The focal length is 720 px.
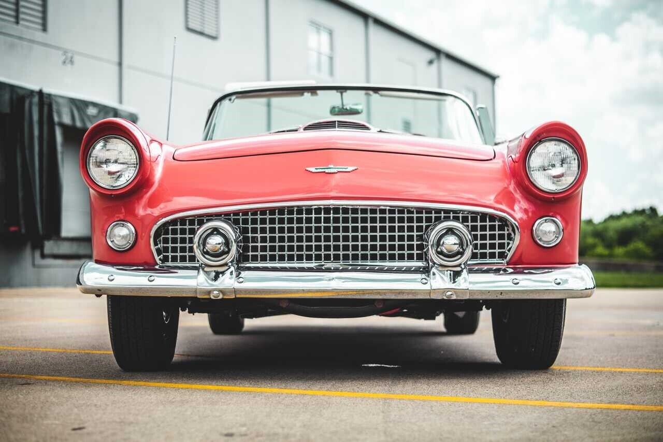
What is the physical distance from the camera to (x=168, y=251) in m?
3.06

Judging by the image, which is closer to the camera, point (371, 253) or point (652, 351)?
point (371, 253)

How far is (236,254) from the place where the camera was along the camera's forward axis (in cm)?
293

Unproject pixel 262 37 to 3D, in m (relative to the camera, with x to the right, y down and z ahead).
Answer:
(-1.39, -3.74, 14.59)

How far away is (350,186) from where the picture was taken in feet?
9.69

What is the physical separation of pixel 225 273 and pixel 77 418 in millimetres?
842

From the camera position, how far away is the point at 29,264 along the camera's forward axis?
10.4 m

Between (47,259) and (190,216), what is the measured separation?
8.55m

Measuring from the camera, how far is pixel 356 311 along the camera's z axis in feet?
9.99

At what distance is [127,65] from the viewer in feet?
39.0

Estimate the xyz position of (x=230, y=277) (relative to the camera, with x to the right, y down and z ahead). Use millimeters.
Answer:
(-408, 227, 2893)

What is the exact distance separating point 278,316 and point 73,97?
5679mm

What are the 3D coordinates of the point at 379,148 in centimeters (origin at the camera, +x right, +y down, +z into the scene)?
(21, -31, 308)

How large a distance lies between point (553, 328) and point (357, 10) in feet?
49.2

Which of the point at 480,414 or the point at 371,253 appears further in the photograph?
the point at 371,253

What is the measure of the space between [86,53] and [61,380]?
9.26m

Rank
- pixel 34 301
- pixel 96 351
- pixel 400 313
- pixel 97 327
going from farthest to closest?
pixel 34 301 > pixel 97 327 > pixel 96 351 > pixel 400 313

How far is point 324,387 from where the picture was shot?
2867 millimetres

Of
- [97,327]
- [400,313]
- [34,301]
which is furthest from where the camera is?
[34,301]

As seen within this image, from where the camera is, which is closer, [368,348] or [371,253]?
[371,253]

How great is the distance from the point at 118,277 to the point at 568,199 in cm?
192

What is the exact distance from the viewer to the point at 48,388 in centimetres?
276

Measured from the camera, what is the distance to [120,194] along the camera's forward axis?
3051mm
